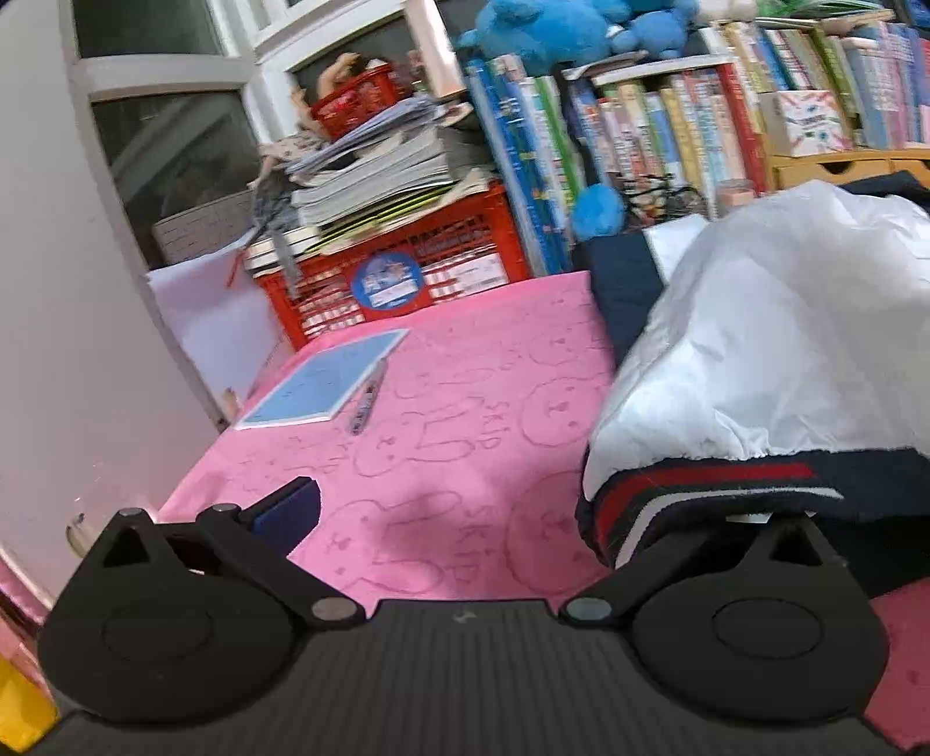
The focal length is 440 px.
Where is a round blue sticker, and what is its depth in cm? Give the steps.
Position in the image: (386, 282)
Opposite edges: (376, 255), (396, 307)
Size in the image = √((396 - 376)² + (307 - 255)²) = 56 px
True size ≈ 7.5 cm
Distance = focal length × true size / size in the image = 440 × 7.5 / 56 = 58.9 cm
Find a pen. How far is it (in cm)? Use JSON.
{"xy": [367, 407], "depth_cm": 38.3}
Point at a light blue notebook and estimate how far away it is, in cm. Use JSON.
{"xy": [326, 386], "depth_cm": 46.5}
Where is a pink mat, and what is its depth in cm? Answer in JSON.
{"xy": [465, 407], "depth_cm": 32.9}
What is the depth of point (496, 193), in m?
0.481
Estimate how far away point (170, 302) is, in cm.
42.3
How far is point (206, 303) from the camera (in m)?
0.482
